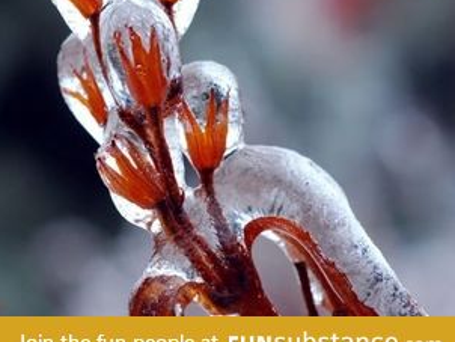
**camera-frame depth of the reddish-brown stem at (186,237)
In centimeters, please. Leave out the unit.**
13.1

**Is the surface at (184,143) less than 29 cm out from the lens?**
Yep

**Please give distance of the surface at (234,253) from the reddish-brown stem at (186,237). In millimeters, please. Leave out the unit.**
4

